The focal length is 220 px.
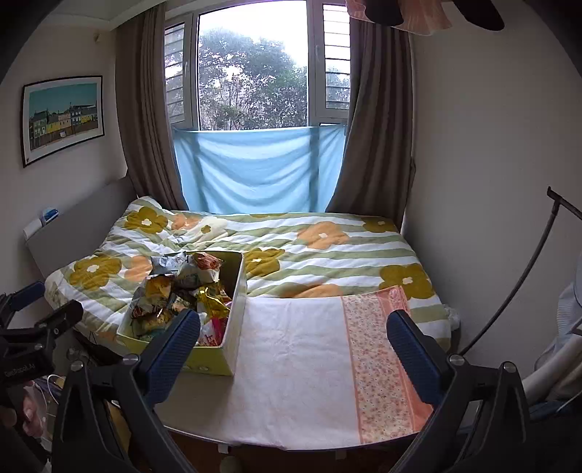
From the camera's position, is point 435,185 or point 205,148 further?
point 205,148

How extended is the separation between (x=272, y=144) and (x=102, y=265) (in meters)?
1.374

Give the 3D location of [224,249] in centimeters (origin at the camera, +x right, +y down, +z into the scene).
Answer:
(-34.7, 0.5, 115.1)

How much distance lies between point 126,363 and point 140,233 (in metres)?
1.356

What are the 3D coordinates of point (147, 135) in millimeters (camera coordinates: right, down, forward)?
(-1105, -867, 1304)

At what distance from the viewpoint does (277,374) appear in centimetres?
41.3

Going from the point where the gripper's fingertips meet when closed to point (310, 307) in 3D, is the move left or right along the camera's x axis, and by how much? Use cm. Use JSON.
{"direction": "right", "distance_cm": 5.3}

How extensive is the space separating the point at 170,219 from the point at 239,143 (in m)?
0.755

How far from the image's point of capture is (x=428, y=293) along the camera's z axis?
781mm

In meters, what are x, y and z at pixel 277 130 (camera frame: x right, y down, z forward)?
(-0.095, -0.875, 1.494)

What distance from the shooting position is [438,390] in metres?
0.060

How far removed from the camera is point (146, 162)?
1394mm

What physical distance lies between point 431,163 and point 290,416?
141.4 cm

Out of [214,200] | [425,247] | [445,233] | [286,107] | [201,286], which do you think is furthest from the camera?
[214,200]

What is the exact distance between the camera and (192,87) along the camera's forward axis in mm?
1340

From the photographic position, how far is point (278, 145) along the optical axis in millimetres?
1526

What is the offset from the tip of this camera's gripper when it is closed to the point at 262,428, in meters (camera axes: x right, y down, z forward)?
(-0.052, 0.294, 0.178)

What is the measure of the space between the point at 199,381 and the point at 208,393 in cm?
3.5

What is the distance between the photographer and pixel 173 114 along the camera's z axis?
144.3 cm

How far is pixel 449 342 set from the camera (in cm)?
62.6

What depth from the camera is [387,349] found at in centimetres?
44.8

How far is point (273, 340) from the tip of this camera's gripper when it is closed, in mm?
404

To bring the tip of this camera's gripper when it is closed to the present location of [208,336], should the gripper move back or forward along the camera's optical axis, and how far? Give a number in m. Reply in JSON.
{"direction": "forward", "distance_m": 0.273}

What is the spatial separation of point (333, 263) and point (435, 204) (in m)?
0.718

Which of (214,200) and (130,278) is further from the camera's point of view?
(214,200)

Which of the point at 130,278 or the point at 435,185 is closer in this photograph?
the point at 130,278

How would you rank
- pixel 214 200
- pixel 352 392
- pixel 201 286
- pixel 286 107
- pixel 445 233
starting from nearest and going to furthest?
pixel 352 392 < pixel 201 286 < pixel 445 233 < pixel 286 107 < pixel 214 200
